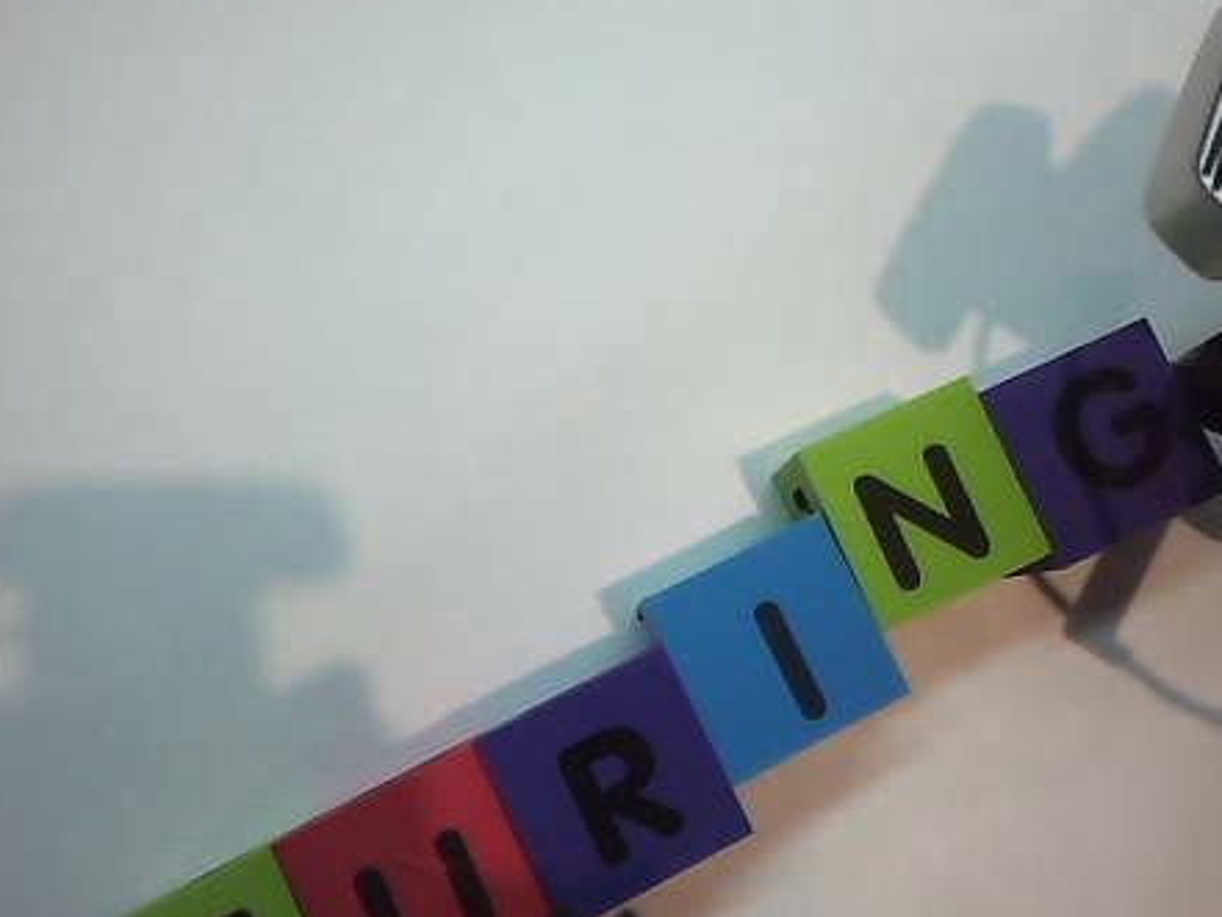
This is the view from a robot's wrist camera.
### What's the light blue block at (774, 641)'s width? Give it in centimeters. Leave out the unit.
5

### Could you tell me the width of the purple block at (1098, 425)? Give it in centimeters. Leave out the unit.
5

